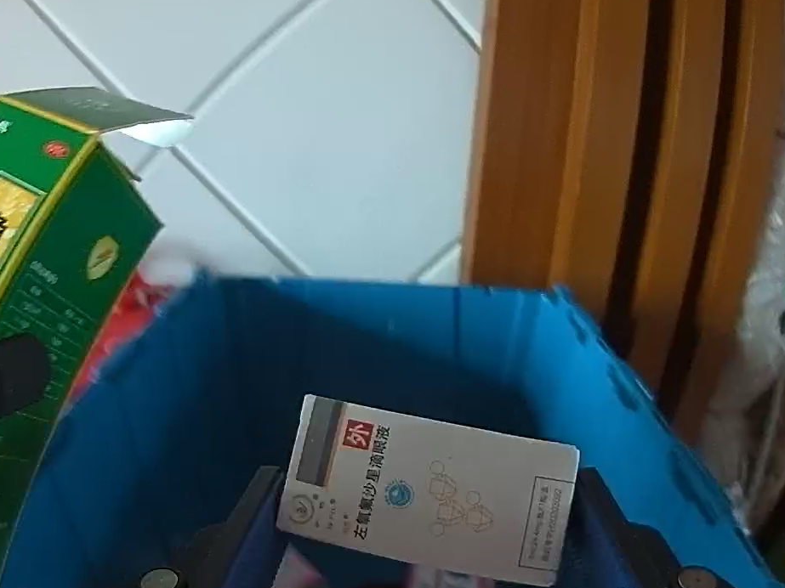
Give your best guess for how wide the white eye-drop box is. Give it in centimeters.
3.1 cm

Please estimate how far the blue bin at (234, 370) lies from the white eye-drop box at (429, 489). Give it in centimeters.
51.0 cm

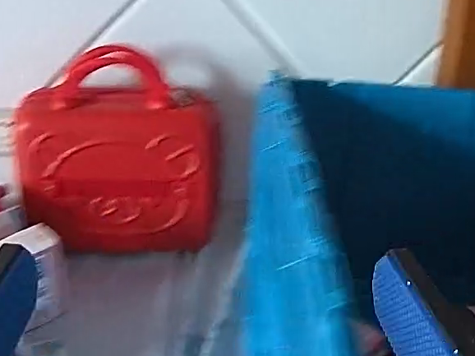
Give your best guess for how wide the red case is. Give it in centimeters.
28.8 cm

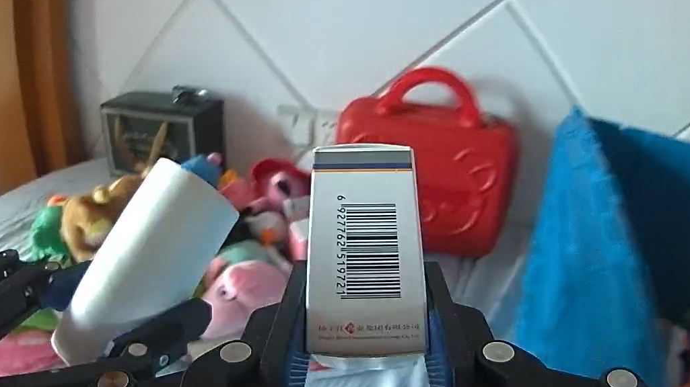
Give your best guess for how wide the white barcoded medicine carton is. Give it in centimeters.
3.2 cm

